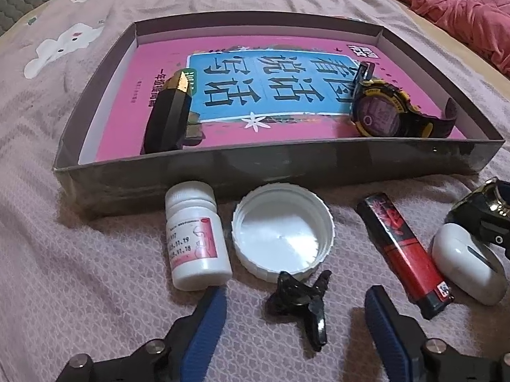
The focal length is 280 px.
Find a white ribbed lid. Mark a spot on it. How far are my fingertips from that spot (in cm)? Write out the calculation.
Where the fingertips would meet: at (296, 291), depth ≈ 13.1 cm
White ribbed lid: at (284, 235), depth ≈ 14.0 cm
Ahead = object depth - fingertip depth = 14.0 - 13.1 = 0.9 cm
Right of the fingertips ≈ -0.6 cm
Down from the fingertips ≈ -2.6 cm
Total distance = sqrt(ahead^2 + right^2 + down^2) = sqrt(0.9^2 + (-0.6)^2 + (-2.6)^2) = 2.8 cm
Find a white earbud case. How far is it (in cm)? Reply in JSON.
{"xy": [471, 269], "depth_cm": 13.3}
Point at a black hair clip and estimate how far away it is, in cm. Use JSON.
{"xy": [300, 303], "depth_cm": 11.2}
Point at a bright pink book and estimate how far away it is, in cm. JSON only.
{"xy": [154, 60], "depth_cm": 20.5}
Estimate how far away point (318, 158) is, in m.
0.137
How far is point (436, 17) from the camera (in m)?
0.577
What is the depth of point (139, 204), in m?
0.125
